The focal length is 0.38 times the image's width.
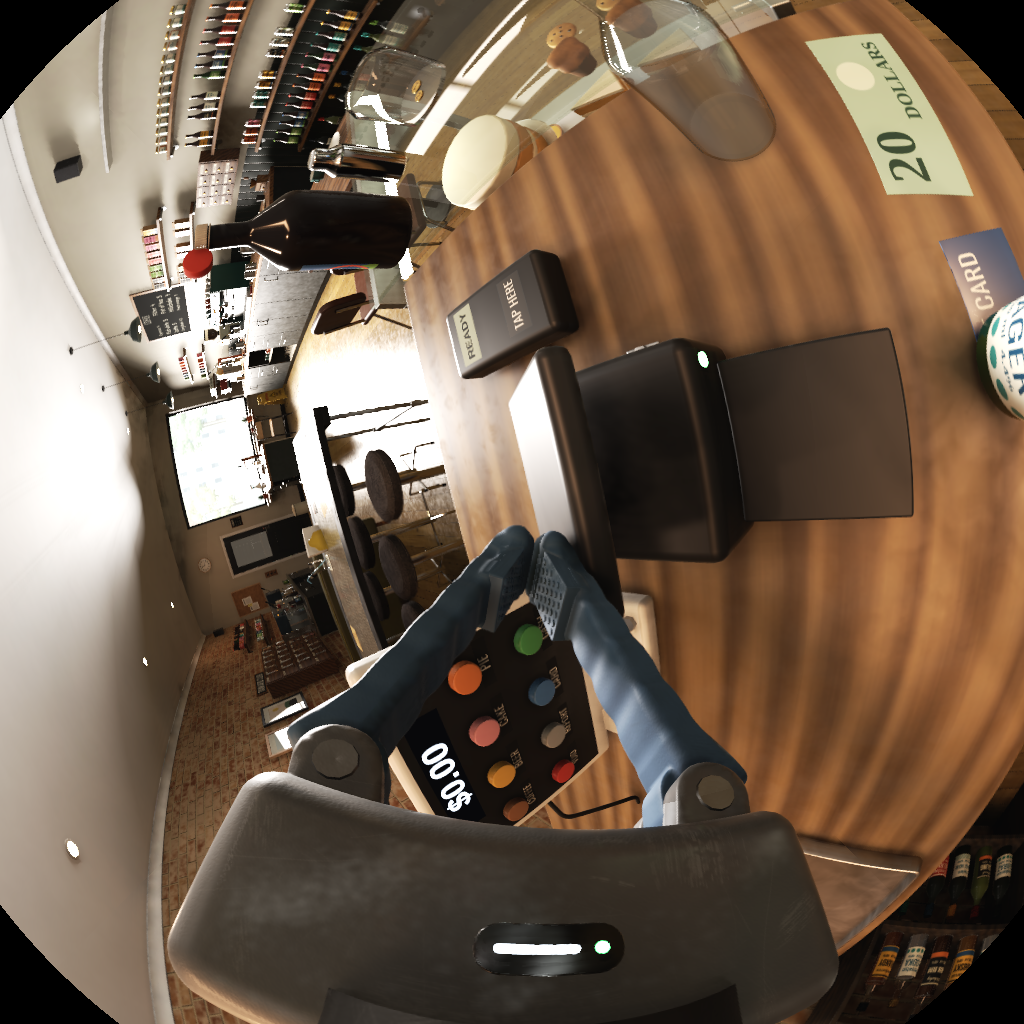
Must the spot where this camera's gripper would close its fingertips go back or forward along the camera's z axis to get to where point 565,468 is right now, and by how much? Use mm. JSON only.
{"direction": "back", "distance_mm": 28}

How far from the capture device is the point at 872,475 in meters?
0.14

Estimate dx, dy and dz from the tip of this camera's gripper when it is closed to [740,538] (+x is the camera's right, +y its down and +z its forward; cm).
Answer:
(13.2, -0.5, 3.4)

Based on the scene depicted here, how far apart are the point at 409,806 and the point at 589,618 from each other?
2523 mm

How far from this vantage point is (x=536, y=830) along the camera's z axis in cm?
4.5

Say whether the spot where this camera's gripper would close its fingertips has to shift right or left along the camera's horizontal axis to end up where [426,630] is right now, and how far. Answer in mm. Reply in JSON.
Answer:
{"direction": "left", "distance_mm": 32}

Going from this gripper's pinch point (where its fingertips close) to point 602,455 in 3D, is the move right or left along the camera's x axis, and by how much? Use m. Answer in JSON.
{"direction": "right", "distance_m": 0.049}

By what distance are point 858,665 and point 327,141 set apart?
393.0 centimetres

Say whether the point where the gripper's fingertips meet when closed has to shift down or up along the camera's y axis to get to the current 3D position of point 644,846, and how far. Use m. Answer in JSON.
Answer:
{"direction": "down", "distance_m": 0.029}

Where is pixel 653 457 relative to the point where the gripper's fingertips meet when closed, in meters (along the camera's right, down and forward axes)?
(0.072, -0.052, 0.035)

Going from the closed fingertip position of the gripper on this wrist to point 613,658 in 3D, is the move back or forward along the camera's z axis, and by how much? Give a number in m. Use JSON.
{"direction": "back", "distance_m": 0.069}

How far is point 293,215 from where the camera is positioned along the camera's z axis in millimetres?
313

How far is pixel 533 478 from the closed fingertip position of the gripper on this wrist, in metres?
0.07

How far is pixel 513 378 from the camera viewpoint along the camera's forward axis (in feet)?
1.26

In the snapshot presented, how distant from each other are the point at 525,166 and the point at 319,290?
4753 millimetres

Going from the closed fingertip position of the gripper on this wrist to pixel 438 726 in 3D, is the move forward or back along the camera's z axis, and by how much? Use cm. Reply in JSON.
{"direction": "forward", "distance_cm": 8.7}

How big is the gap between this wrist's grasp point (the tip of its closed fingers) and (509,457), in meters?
0.26

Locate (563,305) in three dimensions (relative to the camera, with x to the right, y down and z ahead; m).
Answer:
(0.042, -0.169, 0.286)

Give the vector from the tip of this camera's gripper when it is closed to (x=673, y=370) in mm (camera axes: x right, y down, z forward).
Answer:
(77, -96, 9)

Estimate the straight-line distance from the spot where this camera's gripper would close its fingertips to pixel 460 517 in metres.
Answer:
0.37
